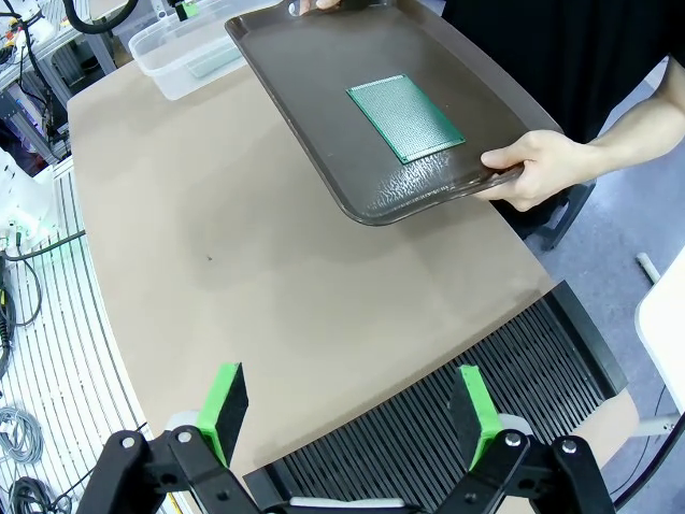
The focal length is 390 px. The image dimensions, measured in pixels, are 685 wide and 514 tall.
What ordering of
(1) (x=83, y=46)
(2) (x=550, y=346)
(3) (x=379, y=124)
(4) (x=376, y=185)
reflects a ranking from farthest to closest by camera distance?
1. (1) (x=83, y=46)
2. (2) (x=550, y=346)
3. (3) (x=379, y=124)
4. (4) (x=376, y=185)

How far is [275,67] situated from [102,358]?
585mm

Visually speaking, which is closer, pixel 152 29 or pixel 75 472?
pixel 75 472

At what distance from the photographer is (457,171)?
0.397 m

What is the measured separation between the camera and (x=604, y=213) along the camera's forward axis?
60.03 inches

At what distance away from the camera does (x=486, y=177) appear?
39.3 cm

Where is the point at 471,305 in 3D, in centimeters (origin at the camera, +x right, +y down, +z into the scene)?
(17.7, 6.7, 51.0)

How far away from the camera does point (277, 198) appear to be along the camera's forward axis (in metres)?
0.586

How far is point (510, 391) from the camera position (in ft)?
1.441

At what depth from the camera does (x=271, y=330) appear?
0.500 meters

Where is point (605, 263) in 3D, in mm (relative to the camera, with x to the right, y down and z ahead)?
(1152, 23, 1424)

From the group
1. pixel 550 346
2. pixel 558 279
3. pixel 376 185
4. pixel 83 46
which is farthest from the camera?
pixel 83 46

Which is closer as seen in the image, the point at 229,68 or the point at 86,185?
the point at 86,185

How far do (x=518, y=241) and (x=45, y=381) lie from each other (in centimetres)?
90.9

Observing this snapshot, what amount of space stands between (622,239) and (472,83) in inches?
59.57

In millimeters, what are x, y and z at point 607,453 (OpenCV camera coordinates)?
(376, 276, 407)

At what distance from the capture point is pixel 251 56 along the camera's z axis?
46.3 centimetres

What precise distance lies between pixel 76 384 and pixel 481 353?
2.315 ft

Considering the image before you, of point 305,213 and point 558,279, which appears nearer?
point 305,213

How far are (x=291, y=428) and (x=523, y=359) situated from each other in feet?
1.015

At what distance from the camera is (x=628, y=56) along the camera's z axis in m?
0.363

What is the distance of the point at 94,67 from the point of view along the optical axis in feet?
5.656

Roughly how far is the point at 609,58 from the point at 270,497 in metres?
0.691
